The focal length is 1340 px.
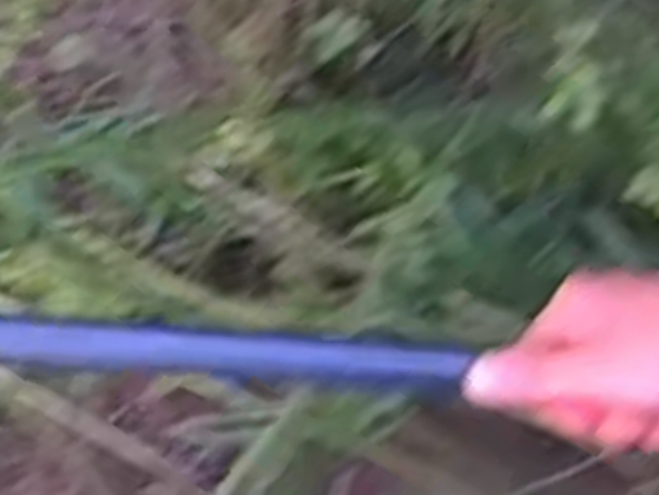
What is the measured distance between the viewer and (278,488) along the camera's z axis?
146.9 centimetres

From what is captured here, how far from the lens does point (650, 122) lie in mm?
1273

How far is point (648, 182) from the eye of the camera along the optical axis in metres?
0.867

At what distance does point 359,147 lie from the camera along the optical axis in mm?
1084

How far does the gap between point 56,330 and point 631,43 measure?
37.65 inches

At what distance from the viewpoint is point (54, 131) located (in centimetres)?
94.0

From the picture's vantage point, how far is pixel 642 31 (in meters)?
1.413

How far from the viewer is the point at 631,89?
4.720 ft

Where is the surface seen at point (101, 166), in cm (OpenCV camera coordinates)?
(-16.0, -5.7, 92.9)

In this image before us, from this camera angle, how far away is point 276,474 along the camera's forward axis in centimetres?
146.1

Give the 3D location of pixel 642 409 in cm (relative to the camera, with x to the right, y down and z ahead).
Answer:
(13.8, 7.1, 60.3)

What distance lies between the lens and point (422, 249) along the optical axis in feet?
3.463

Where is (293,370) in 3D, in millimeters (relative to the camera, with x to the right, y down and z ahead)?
(-16, 56, 611)
